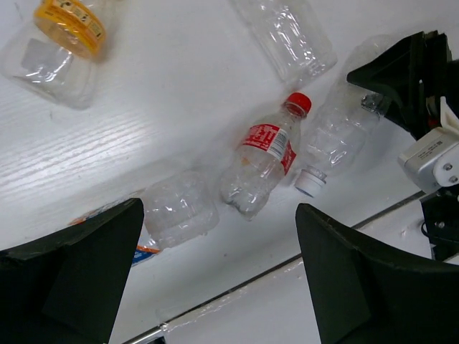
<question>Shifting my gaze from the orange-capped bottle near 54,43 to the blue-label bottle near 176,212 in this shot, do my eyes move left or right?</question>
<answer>Right.</answer>
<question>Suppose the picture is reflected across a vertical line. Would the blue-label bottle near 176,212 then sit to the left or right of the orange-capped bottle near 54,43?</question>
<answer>Left.</answer>
